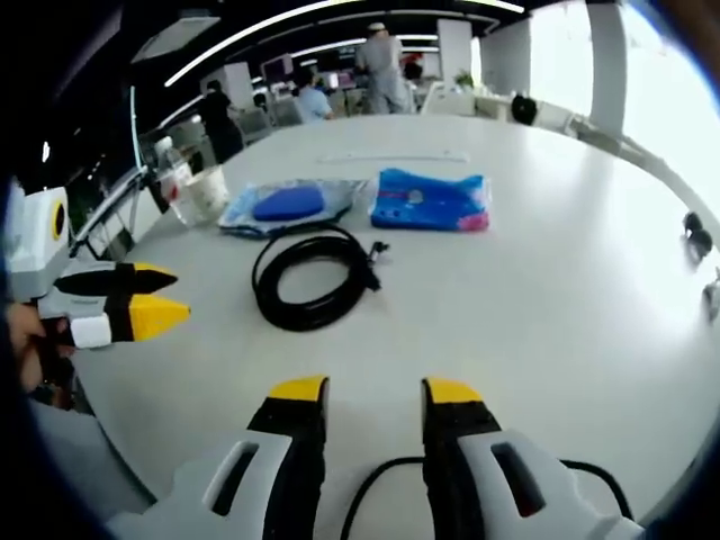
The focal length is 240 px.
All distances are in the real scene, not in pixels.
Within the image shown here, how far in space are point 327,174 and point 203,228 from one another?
241 millimetres

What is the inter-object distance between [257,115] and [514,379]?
3.04m

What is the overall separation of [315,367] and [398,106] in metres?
2.76

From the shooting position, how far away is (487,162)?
0.38m

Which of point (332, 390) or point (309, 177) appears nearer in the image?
point (332, 390)

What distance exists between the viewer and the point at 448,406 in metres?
0.07

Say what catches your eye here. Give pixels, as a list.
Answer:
- thin black wire (368,483)

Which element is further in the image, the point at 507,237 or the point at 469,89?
the point at 469,89

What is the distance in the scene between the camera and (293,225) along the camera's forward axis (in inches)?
10.27

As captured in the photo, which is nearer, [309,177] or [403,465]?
[403,465]

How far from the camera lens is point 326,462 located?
109 mm

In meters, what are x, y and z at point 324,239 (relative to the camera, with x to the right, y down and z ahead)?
(-0.048, -0.036, 0.240)

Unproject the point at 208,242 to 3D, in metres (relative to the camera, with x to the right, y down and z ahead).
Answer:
(-0.242, -0.047, 0.293)

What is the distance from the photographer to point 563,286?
6.88 inches

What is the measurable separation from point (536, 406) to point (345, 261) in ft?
0.67

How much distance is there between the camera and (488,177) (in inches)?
13.11

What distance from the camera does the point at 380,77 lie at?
1869 millimetres

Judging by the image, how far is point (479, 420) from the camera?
6.5 cm
